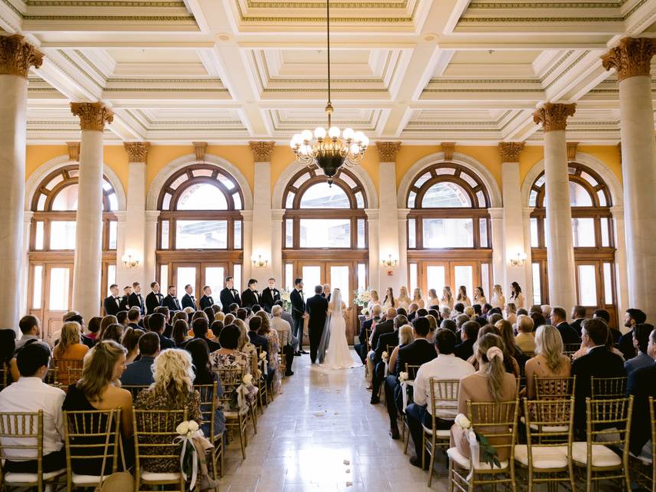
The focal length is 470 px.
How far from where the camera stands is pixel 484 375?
3667 mm

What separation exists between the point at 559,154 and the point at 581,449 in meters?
8.81

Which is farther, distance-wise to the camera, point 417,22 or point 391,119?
point 391,119

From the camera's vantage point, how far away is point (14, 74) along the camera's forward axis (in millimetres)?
8117

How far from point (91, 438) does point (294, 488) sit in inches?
72.0

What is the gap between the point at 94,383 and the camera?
3326 mm

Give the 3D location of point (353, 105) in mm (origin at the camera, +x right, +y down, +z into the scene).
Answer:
(628, -3467, 11700)

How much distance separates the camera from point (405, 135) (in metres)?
14.5

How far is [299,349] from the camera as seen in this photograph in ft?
43.0

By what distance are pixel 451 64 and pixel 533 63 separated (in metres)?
1.89

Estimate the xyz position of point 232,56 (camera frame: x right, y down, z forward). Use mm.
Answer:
(-1856, -3691, 9237)

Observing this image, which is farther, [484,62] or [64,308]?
[64,308]

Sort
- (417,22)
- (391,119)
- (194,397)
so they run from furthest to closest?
(391,119), (417,22), (194,397)

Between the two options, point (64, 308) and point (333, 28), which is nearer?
point (333, 28)

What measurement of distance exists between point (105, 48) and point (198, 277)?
25.6 ft

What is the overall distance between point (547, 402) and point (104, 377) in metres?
3.20

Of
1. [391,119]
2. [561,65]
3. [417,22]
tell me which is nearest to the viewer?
[417,22]

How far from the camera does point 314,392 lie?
809 centimetres

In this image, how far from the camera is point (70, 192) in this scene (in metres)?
15.3

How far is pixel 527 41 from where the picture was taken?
8.66 meters

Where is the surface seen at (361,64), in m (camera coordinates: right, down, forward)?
(0.76, -4.18, 10.93)

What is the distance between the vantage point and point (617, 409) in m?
3.61

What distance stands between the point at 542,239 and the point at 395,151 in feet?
18.1
